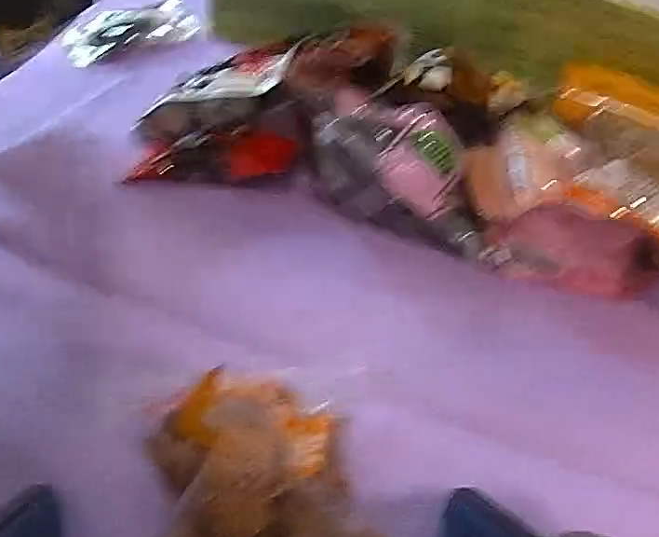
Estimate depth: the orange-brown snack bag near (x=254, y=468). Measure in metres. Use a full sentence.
Seen from the camera, the orange-brown snack bag near (x=254, y=468) lies at a depth of 0.144 m.
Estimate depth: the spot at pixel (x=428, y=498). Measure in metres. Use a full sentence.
Seen from the camera, the spot at pixel (x=428, y=498) lies at a depth of 0.160 m.
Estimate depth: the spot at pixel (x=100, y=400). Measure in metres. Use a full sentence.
Seen from the camera, the spot at pixel (x=100, y=400) lies at a depth of 0.175 m.
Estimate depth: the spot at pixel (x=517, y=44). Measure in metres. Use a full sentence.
Seen from the camera, the spot at pixel (x=517, y=44) lies at a depth of 0.302 m.
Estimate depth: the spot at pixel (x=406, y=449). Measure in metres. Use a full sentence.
Seen from the camera, the spot at pixel (x=406, y=449) lies at a depth of 0.170 m.
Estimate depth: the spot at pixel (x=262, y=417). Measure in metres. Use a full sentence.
Seen from the camera, the spot at pixel (x=262, y=417) lies at a depth of 0.155 m.
